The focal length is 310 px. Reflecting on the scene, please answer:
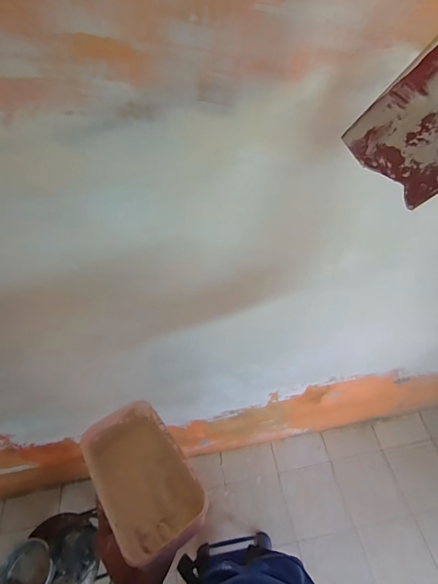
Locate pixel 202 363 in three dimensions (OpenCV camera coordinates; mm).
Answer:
(-51, 224, 959)

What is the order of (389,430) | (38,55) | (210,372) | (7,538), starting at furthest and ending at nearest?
(389,430) > (7,538) > (210,372) > (38,55)

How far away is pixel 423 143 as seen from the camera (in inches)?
11.17

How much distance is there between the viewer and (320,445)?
1.798 m

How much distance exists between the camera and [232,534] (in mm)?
1543

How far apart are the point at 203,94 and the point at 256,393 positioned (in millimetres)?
1019

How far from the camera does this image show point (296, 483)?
1707 millimetres

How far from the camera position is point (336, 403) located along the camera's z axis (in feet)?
5.923

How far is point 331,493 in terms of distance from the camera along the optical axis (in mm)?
1692

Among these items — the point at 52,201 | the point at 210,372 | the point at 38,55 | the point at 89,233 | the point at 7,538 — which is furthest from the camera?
the point at 7,538

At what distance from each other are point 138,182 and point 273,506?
1.828 meters

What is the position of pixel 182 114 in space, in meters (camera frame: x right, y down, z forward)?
(-0.040, -0.199, 0.345)

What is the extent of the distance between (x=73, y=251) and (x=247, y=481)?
167.7 centimetres

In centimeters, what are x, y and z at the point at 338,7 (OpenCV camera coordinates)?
(11.2, -26.7, 28.9)

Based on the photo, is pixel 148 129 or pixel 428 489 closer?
pixel 148 129

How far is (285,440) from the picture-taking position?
1799mm

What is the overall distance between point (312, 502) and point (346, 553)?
0.816ft

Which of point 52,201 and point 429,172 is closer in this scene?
point 429,172

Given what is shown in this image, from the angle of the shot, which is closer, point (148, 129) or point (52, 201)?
point (148, 129)

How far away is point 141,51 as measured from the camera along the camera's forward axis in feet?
0.946

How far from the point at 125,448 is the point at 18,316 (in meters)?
0.368

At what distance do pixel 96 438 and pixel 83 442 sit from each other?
2.5 centimetres

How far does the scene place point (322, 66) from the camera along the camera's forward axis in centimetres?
32.6
